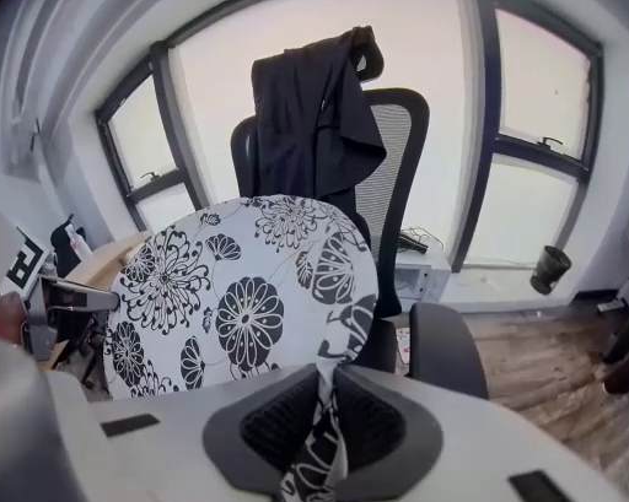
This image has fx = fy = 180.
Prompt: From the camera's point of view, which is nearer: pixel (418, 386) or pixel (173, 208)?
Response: Pixel (418, 386)

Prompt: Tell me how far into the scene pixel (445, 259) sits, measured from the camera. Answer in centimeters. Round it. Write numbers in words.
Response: Sixty-seven centimetres

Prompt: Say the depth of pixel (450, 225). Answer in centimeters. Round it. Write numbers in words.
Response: Seventy-four centimetres

